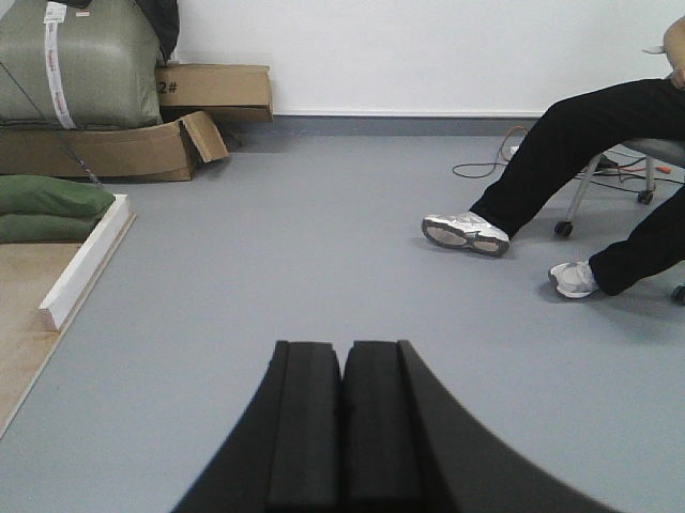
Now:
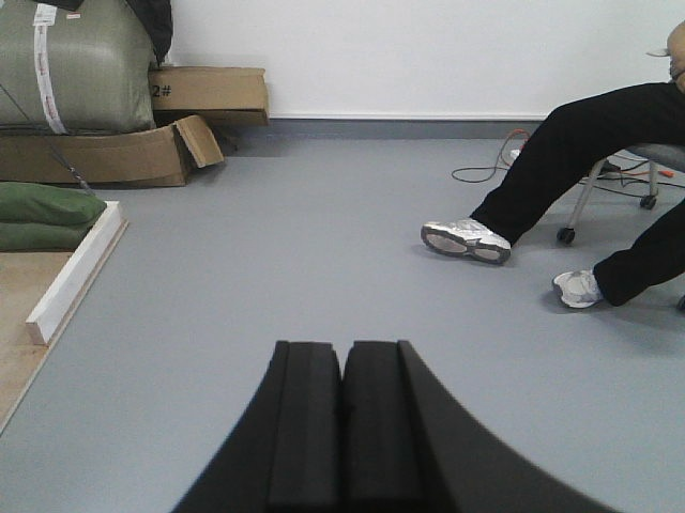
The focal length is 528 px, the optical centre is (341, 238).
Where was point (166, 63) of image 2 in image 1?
[172, 60]
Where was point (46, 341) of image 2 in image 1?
[58, 327]
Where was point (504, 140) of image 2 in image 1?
[504, 137]
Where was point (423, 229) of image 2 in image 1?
[423, 222]
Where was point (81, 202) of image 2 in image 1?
[91, 195]
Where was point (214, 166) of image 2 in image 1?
[219, 161]
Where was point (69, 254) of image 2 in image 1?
[79, 245]
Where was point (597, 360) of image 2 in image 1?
[592, 348]
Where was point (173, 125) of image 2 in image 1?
[180, 121]
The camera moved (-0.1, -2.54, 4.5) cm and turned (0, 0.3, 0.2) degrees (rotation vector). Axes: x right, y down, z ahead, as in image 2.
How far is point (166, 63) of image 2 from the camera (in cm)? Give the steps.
In image 1: (172, 60)
Lens distortion: small
Without the rotation = (172, 60) rotated by (0, -0.3, -0.2) degrees = (168, 60)
Shift in y = 60 − 63 = -3 px, too small to triangulate
Estimated depth ≈ 250.3 cm
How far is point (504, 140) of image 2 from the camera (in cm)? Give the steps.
In image 1: (504, 137)
Lens distortion: small
Without the rotation = (504, 137) rotated by (0, -0.3, -0.2) degrees = (501, 137)
Shift in x = 501 − 504 = -3 px, too small to triangulate
Estimated depth ≈ 274.9 cm
